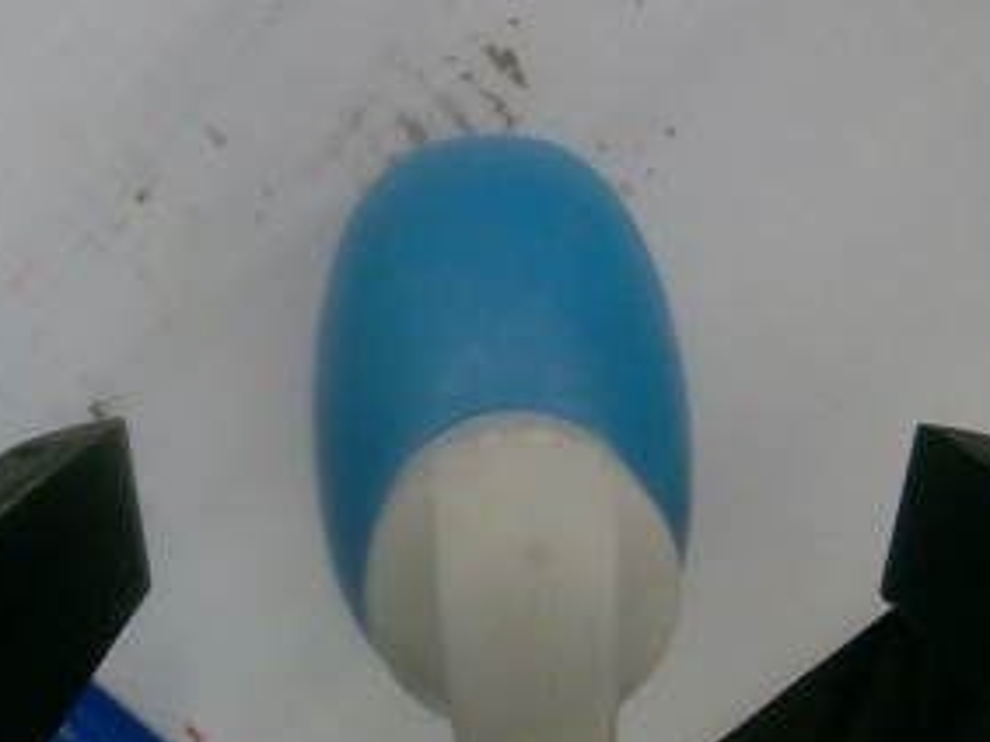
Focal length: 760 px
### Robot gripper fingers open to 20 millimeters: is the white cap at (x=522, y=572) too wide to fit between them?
yes

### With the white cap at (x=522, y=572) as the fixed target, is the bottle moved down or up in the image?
down

